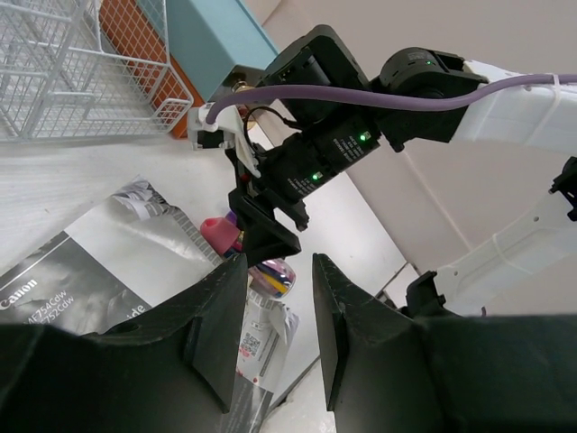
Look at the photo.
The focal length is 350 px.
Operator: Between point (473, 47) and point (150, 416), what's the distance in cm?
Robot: 85.7 centimeters
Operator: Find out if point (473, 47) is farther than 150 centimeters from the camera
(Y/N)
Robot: N
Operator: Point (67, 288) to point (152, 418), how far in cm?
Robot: 28.6 centimeters
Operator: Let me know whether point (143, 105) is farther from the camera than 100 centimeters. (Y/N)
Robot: N
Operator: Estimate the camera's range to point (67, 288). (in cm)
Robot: 29.3 centimeters
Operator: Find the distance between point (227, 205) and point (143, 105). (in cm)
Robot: 18.5 centimeters
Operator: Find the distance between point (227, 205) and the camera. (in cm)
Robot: 50.9 centimeters
